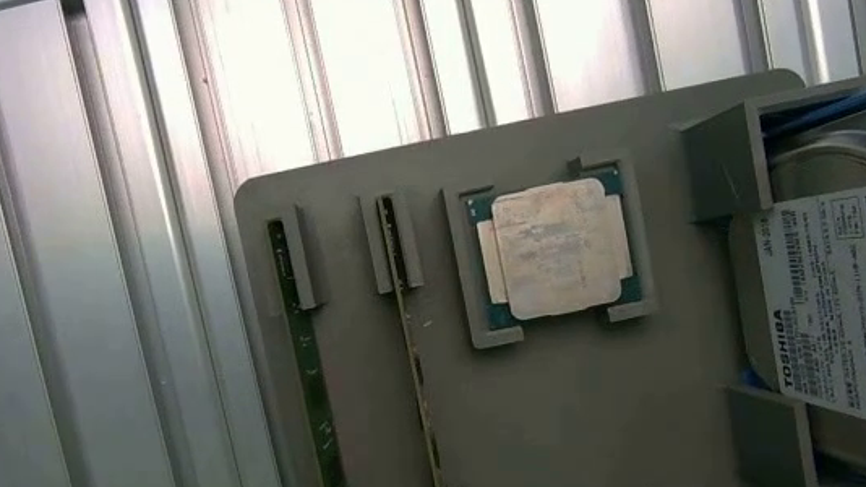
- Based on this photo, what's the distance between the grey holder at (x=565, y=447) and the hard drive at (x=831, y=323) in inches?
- ~3.6 inches
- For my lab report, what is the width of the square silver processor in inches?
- ~1.7 inches
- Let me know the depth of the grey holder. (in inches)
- ~9.1 inches
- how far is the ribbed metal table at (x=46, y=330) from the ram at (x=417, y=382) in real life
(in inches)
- ~5.6 inches
